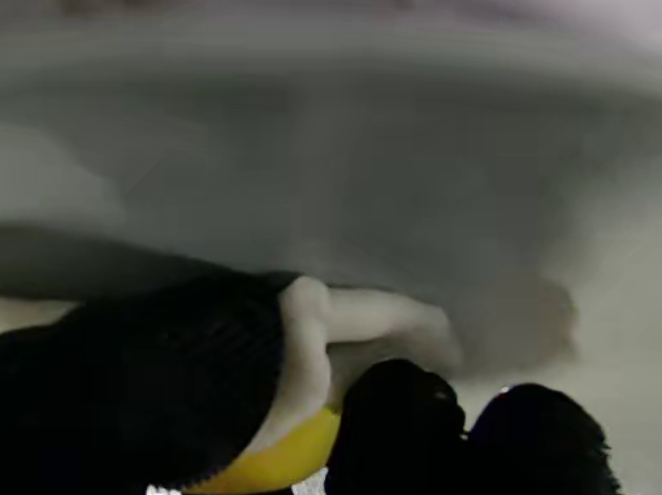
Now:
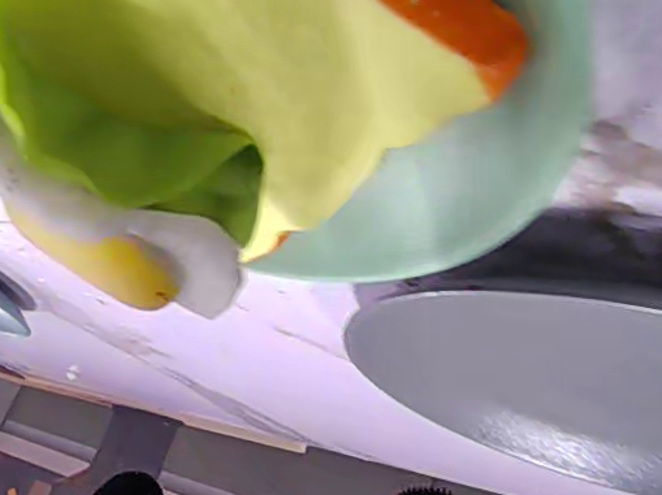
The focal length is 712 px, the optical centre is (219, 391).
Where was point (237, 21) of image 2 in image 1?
out of view
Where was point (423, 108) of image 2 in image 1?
out of view
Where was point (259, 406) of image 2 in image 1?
out of view
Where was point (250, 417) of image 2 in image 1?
out of view
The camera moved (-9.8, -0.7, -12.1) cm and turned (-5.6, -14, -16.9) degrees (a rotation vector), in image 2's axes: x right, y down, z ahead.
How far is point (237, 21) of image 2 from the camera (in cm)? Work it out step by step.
Match in image 1: out of view, so can't triangulate
Depth ≈ 12.4 cm
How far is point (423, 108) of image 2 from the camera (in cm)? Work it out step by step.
Match in image 1: out of view, so can't triangulate
Depth ≈ 12.3 cm
